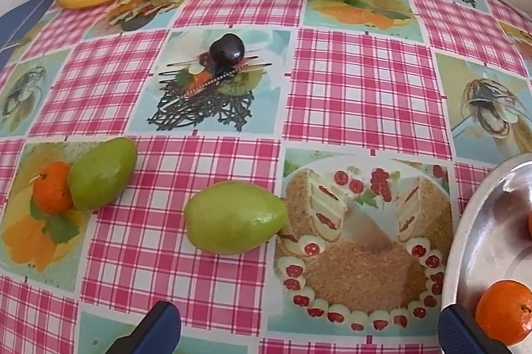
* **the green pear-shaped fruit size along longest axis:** 0.05m
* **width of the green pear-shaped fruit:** 0.04m
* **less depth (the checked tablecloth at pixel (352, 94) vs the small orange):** the small orange
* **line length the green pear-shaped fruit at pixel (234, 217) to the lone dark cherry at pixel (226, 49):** 0.14m
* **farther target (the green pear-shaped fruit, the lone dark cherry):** the lone dark cherry
